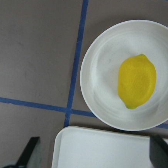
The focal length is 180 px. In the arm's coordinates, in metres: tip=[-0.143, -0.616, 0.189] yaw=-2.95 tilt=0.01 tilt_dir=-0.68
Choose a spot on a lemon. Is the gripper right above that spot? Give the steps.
Lemon: at (136, 81)
Where the gripper would land: (88, 97)
Offset right in the picture ≈ 0.076 m
Offset up in the picture ≈ 0.033 m
Picture right, in the arm's axes = (cos(yaw), sin(yaw)) = (cos(-2.95), sin(-2.95)) = (-0.982, -0.190)
Picture up, in the arm's axes = (-sin(yaw), cos(yaw)) = (0.190, -0.982)
Move = offset right × picture right + offset up × picture up = 0.076 × (-0.982, -0.190) + 0.033 × (0.190, -0.982) = (-0.068, -0.047) m
Target = tip + move = (-0.143, -0.616) + (-0.068, -0.047) = (-0.211, -0.663) m
Length of the move = √((-0.068)² + (-0.047)²) = 0.083 m
Lined up (within 0.02 m)? 0.083 ≥ 0.02, so no
